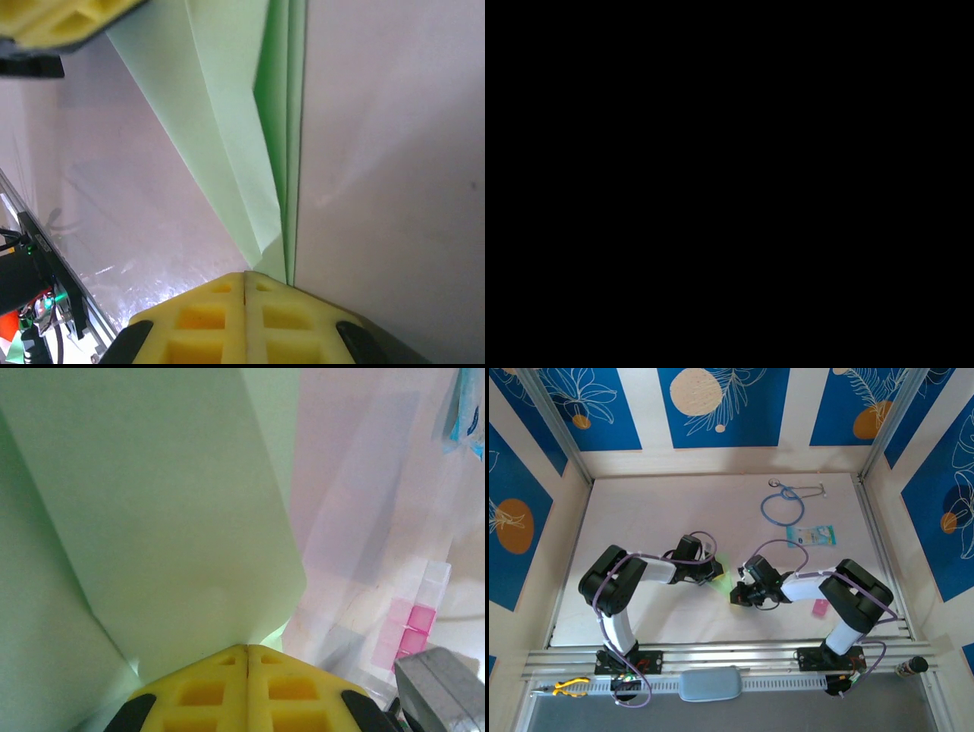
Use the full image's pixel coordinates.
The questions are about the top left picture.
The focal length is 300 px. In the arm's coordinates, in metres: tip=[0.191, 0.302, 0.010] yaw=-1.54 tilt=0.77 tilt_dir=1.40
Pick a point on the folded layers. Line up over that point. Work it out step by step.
Folded layers: pixel (249, 151)
Going straight down, the gripper lands at: (248, 286)
Gap right in the image ≈ 0.000 m
Gap up in the image ≈ 0.044 m
Image right, in the arm's axes = (cos(yaw), sin(yaw)) = (cos(-1.54), sin(-1.54)) = (0.031, -1.000)
Image up, in the arm's axes = (-sin(yaw), cos(yaw)) = (1.000, 0.031)
Move = gap right * image right + gap up * image up = 0.000 * (0.031, -1.000) + 0.044 * (1.000, 0.031) = (0.044, 0.001) m
Target = tip + move = (0.191, 0.302) + (0.044, 0.001) = (0.235, 0.303) m
Length of the move = sqrt(0.044^2 + 0.001^2) = 0.044 m
Lined up to begin with (within 0.02 m)? 0.044 >= 0.02, so no
